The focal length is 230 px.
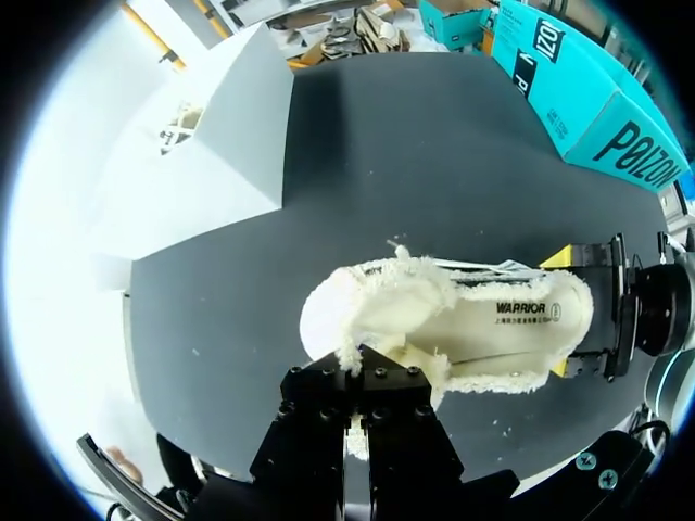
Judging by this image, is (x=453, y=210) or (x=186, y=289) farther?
(x=186, y=289)

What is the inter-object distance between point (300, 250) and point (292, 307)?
0.06 m

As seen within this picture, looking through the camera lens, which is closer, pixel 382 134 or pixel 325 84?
pixel 382 134

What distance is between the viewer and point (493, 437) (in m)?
0.16

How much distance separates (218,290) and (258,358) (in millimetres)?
98

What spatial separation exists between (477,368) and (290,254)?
0.20 metres

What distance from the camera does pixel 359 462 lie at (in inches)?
7.04

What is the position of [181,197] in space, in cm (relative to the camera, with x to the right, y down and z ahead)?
(-16.8, -6.8, 17.0)

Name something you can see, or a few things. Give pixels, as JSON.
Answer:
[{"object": "fluffy tongue", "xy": [375, 338]}]

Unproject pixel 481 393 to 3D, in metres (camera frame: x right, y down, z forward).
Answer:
(0.122, 0.121, 0.170)

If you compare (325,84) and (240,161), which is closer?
(240,161)

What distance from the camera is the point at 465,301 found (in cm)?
15.5

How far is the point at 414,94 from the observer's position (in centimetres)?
24.1

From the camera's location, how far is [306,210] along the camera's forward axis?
0.24 m

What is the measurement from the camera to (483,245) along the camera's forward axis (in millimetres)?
195

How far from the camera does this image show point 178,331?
0.25m

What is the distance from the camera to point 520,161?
0.651 ft

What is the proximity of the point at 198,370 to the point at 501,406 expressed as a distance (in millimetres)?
366
